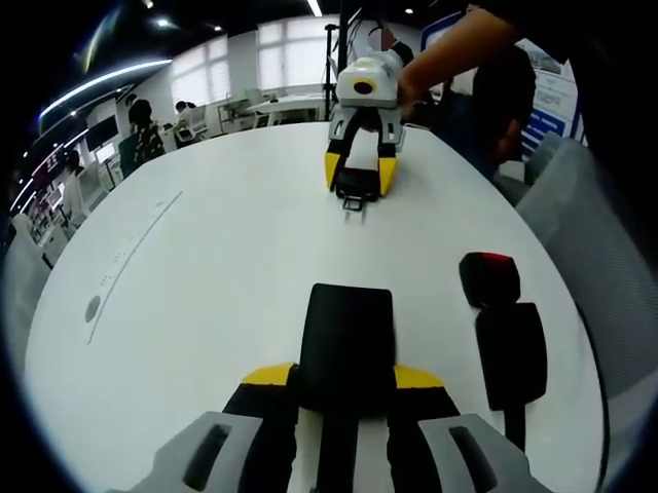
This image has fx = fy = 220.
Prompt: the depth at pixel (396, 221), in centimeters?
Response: 25.7 centimeters or so.

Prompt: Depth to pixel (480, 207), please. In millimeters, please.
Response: Somewhere near 295 millimeters.

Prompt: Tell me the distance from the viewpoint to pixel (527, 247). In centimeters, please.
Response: Roughly 23.6 centimeters from the viewpoint.

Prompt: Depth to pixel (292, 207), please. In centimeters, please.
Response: It's 27.5 centimeters away.

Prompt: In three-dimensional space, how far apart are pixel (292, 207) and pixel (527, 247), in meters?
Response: Close to 0.348 meters.

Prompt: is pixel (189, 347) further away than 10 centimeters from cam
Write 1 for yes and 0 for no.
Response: 1

